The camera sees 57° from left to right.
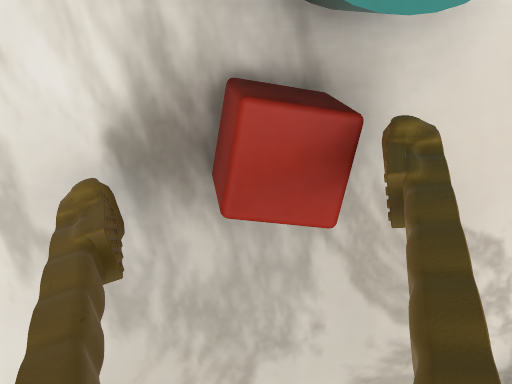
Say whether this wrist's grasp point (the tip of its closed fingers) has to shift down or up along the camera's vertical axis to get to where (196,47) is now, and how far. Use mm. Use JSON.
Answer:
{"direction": "up", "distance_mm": 54}

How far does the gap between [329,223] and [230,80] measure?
70mm

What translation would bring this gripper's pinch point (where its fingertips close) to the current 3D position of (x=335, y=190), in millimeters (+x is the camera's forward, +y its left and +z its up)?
(3, -32, -4)

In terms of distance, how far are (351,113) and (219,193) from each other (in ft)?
0.19

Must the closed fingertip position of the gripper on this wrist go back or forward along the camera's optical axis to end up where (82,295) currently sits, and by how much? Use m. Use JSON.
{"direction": "back", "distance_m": 0.062}

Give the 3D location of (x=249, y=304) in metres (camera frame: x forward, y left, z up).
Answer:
(0.245, 0.003, -0.058)

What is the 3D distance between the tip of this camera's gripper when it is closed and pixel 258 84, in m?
0.04

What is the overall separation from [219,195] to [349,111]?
5.7 centimetres

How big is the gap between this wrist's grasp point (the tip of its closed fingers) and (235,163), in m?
0.01

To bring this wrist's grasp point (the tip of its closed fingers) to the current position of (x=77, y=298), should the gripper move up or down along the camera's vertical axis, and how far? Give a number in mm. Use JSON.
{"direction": "down", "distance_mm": 30}

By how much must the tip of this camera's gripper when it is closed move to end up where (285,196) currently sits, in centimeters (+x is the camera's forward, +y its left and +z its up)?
(0.0, -1.4, -0.7)

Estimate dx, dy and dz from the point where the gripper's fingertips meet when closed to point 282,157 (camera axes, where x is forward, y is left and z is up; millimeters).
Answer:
(-5, -12, 7)

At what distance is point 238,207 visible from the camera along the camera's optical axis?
172 mm

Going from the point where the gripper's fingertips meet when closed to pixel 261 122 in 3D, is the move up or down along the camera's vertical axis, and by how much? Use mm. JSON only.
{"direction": "up", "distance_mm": 19}

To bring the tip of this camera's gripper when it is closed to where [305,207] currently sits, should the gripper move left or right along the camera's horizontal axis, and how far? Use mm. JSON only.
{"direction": "right", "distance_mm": 21}

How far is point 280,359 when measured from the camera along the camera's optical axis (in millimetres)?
262

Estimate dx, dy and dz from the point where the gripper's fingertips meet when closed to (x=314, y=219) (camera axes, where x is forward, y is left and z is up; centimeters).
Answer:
(0.6, -2.5, -1.5)

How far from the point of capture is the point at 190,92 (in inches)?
7.86

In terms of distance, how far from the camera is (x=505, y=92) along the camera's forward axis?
22.3 centimetres

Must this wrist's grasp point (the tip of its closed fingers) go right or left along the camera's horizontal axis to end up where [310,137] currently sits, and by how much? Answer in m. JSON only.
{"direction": "right", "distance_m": 0.022}
